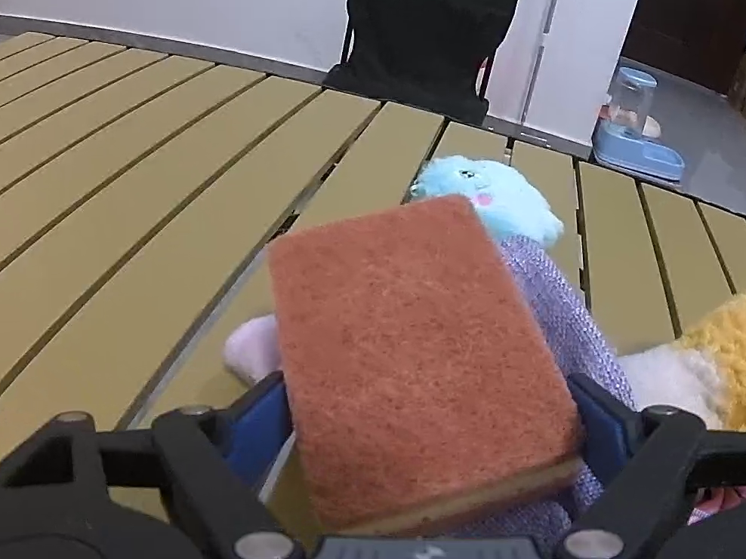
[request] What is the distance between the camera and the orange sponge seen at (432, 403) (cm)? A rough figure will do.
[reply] Around 13 cm.
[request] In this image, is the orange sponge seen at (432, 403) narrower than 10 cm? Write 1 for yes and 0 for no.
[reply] 1
